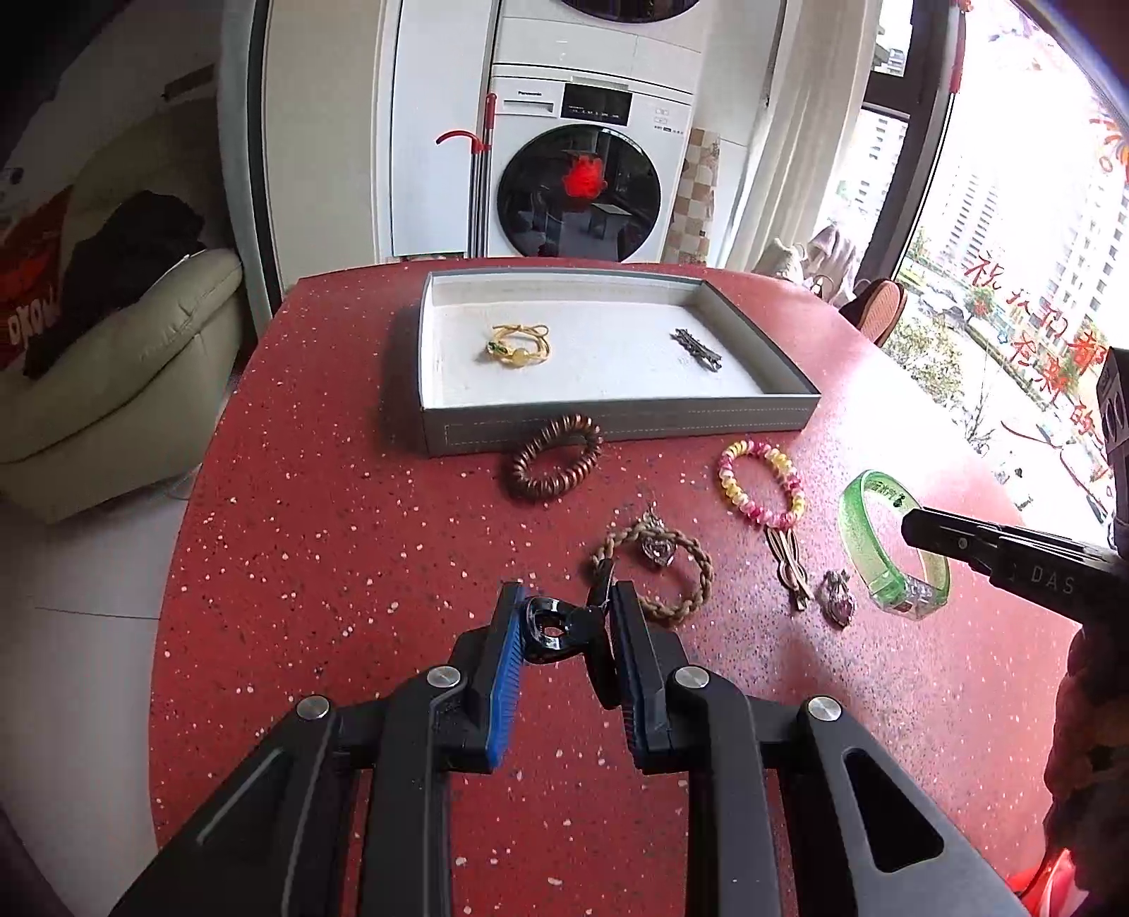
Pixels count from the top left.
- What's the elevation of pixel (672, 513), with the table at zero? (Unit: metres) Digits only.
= 0.000
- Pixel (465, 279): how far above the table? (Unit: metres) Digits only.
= 0.027
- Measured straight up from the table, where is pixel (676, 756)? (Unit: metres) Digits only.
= 0.114
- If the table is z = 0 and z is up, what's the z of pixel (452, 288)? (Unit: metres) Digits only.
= 0.020
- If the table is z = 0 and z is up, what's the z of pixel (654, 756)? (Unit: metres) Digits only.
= 0.115
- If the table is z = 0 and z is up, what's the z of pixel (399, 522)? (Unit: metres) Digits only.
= 0.000
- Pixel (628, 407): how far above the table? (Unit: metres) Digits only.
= 0.030
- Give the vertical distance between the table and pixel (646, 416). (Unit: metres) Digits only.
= 0.023
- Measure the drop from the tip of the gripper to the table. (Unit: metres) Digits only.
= 0.069
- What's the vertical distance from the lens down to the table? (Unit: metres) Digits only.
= 0.189
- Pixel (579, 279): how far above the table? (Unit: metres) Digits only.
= 0.025
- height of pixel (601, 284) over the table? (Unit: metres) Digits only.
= 0.021
